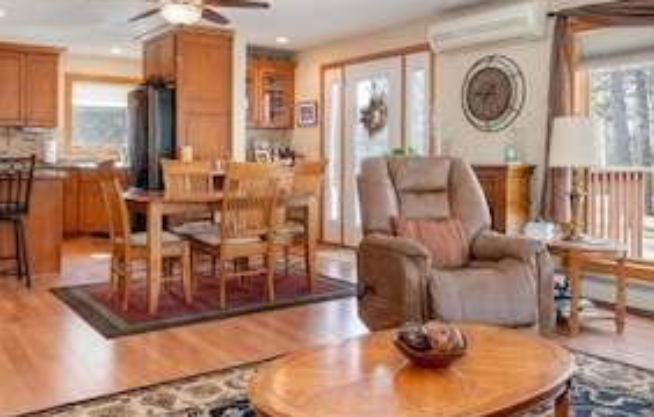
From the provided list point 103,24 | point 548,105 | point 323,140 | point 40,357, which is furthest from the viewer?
point 323,140

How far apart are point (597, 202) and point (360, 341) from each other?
296cm

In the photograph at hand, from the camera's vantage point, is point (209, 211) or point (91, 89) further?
point (91, 89)

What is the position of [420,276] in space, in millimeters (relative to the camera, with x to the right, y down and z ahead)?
(435, 312, 2932)

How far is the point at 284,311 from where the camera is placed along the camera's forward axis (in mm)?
4131

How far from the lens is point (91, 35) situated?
6585 mm

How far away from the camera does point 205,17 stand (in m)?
4.39

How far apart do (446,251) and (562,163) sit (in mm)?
1014

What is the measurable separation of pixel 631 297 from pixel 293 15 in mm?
3556

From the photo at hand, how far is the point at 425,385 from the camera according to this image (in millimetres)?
1802

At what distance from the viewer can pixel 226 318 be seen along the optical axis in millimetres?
3935

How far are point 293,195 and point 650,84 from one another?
8.43 ft

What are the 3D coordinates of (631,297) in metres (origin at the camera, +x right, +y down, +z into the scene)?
(2.06, 0.60, 4.27)

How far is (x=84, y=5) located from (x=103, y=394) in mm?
3724

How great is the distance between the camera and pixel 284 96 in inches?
297

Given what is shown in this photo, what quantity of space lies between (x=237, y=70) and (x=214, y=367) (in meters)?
3.74

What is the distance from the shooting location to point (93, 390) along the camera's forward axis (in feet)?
8.96

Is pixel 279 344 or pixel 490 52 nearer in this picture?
pixel 279 344

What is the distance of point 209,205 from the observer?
4.46 metres

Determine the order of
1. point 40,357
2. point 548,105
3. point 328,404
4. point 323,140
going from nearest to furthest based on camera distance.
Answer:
point 328,404
point 40,357
point 548,105
point 323,140

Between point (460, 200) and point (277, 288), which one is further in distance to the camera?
point (277, 288)

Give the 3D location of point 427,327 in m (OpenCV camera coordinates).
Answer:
(0.32, 0.38, 2.02)

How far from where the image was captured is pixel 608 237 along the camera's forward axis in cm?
451
